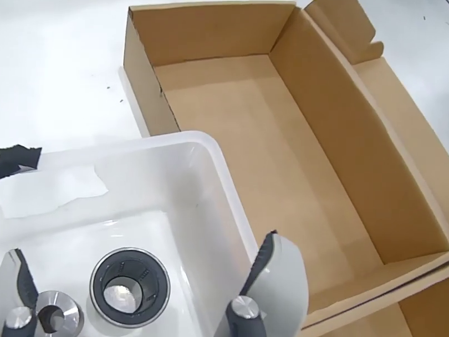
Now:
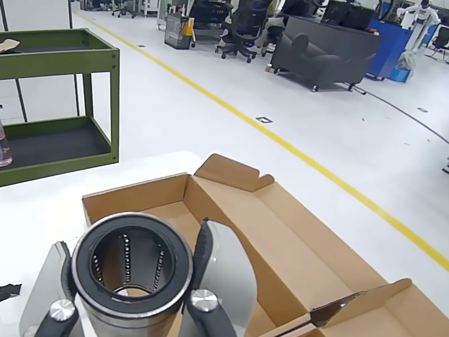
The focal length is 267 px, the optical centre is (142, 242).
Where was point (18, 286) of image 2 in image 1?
[34, 152]
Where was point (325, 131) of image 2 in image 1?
[384, 19]
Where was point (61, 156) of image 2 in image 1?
out of view
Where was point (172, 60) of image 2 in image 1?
out of view
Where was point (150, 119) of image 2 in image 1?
out of view
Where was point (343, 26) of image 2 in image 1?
out of view
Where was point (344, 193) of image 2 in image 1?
hidden
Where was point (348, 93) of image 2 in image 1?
out of view
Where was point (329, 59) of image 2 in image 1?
out of view
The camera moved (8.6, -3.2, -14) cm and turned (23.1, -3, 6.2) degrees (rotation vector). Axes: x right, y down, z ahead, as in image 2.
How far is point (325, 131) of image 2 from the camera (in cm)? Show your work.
Match in image 1: (384, 19)
Lens distortion: too large to triangulate
Estimated depth ≈ 236.4 cm
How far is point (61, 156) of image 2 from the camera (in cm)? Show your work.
Match in image 1: out of view, so can't triangulate
Estimated depth ≈ 100.3 cm
